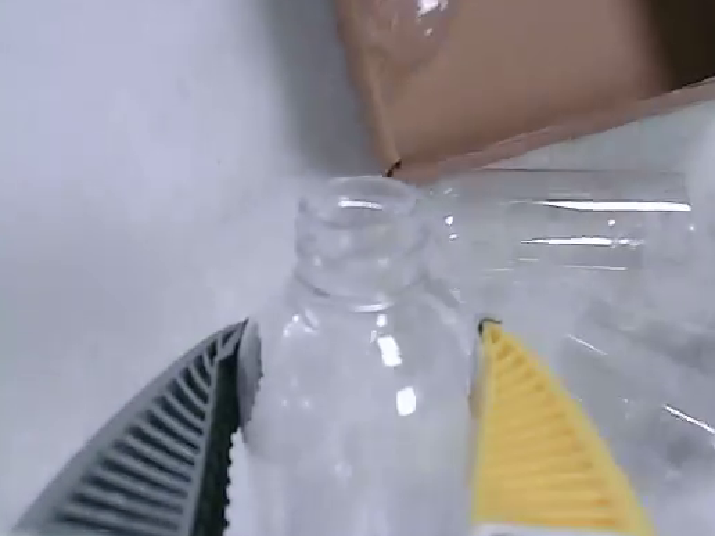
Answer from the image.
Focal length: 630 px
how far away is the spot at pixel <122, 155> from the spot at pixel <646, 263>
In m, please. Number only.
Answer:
0.224
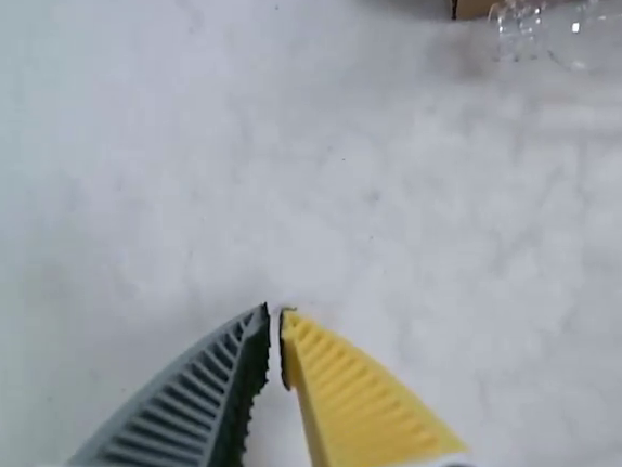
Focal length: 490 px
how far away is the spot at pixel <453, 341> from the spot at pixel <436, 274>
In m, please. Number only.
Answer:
0.020
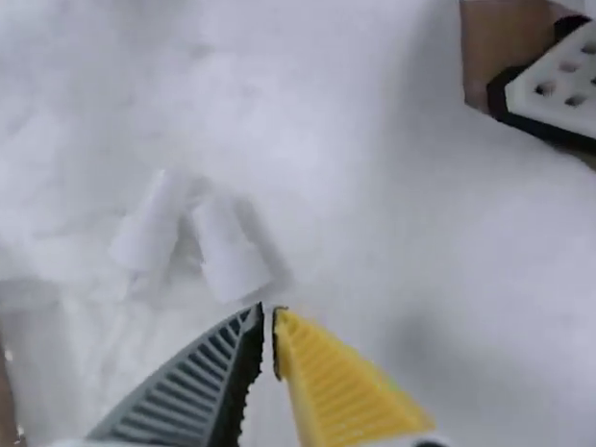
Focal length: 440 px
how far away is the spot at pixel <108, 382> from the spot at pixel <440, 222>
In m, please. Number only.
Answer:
0.167
